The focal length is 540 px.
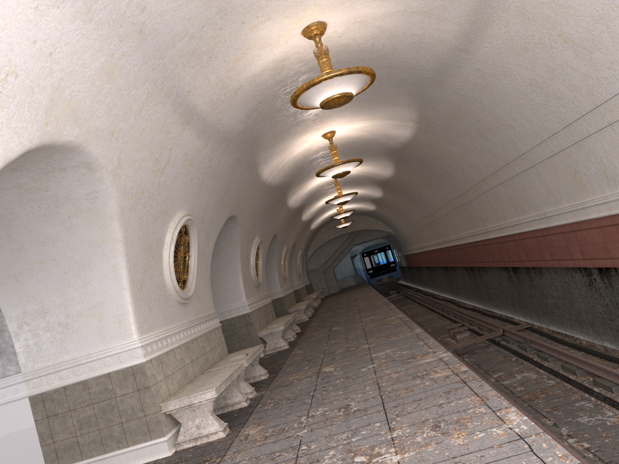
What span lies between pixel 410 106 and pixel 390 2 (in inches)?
145

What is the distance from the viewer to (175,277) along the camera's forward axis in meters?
6.75

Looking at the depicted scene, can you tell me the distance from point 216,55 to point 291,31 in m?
0.99

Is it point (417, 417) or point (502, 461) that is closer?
point (502, 461)

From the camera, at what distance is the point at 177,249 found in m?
7.13

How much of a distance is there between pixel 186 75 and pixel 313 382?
4.05 meters

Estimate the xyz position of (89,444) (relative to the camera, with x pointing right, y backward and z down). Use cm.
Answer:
(-226, -550, 218)

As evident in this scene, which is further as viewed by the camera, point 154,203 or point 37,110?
point 154,203

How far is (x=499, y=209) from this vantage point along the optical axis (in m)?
10.8

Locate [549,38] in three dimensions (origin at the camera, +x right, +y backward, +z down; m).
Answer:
(2.48, -5.56, -2.00)

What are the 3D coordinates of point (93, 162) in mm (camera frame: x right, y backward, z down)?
(-1866, -4642, -599)

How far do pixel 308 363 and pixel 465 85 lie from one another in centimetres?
486

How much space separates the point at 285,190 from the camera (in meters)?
13.6

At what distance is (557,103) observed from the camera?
6473mm

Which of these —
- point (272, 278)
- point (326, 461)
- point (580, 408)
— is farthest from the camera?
point (272, 278)

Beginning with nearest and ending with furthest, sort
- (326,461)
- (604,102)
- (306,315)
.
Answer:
1. (326,461)
2. (604,102)
3. (306,315)

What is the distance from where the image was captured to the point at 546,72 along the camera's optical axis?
6.13 m

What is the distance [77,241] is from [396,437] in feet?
11.7

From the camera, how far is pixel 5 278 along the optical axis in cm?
547

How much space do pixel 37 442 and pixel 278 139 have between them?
19.6 feet

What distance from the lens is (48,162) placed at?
4.43 m

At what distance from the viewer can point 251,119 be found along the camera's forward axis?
7763 mm
